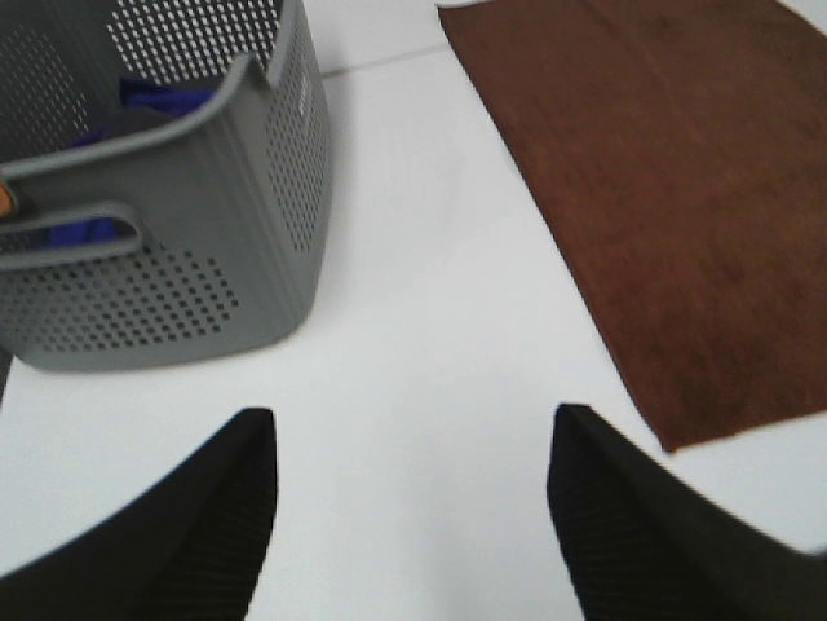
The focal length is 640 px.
<question>Looking down from my wrist, is the basket near (x=216, y=194) off to my left? Write 1 for yes and 0 for no.</question>
<answer>1</answer>
<question>If the end effector travels 600 mm straight along where it's pointed, does it stop short of the basket near (x=216, y=194)? Write 1 for yes and 0 for no.</question>
<answer>0</answer>
